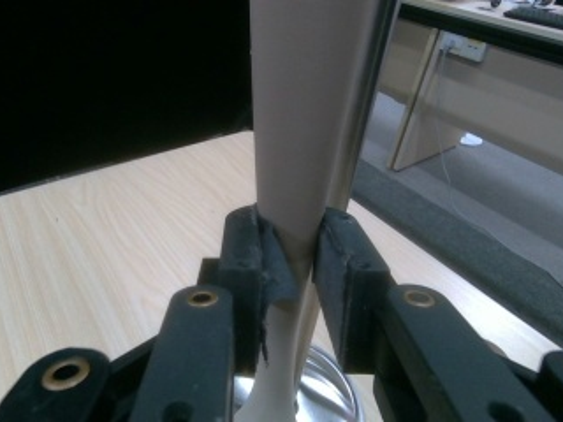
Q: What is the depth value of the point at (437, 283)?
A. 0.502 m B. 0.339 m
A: A
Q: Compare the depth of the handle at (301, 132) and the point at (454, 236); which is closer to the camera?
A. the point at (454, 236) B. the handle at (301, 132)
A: B
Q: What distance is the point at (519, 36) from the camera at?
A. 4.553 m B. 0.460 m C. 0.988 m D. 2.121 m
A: C
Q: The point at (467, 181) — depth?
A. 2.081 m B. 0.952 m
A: A
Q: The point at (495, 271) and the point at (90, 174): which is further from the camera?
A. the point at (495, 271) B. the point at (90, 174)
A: A
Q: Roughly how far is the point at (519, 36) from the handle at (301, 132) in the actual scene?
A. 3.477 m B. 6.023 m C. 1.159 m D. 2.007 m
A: C
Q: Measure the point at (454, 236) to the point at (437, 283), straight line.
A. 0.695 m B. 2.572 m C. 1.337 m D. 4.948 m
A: C
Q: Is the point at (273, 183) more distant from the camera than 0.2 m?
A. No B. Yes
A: A
